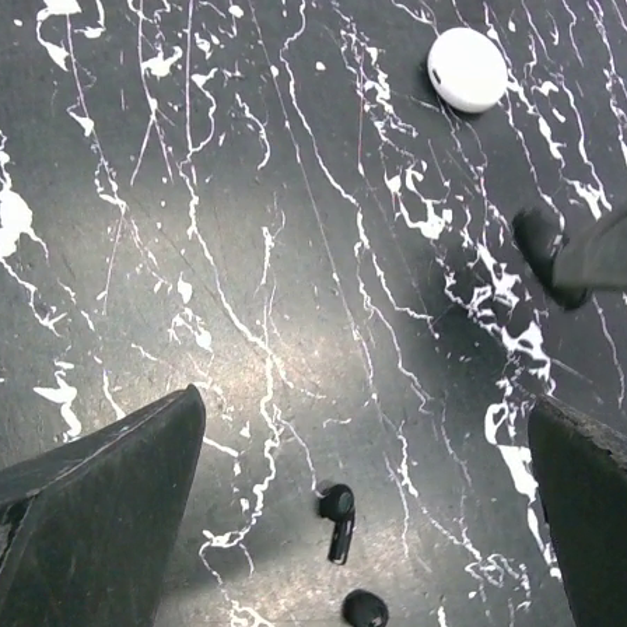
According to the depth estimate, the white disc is 12.3 in from the camera.
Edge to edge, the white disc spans 1.9 in.
